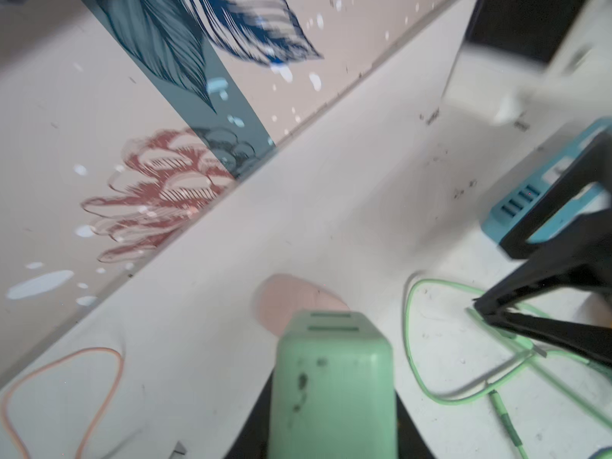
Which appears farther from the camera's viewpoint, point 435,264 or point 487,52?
point 435,264

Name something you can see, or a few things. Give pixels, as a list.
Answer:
- charger (331, 369)

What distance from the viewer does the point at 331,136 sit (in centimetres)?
38.7

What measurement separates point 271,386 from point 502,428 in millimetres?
219

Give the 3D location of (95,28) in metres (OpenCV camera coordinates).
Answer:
(-0.208, -0.188, 0.271)

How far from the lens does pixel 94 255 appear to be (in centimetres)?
39.6

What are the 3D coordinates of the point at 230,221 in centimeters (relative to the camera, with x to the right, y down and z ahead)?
(-10.6, -1.1, 37.8)

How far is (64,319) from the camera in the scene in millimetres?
424

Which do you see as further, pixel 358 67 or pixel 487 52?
pixel 358 67

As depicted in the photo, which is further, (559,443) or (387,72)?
(387,72)

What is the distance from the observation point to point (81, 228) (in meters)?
0.37

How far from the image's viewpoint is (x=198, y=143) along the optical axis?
385 mm

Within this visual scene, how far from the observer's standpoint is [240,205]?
1.265ft

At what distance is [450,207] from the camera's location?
277 millimetres

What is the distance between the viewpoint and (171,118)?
35.1 cm

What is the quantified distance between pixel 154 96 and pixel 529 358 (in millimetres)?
463

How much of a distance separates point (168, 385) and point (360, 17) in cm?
55.0

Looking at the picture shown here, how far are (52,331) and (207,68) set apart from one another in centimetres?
42.9
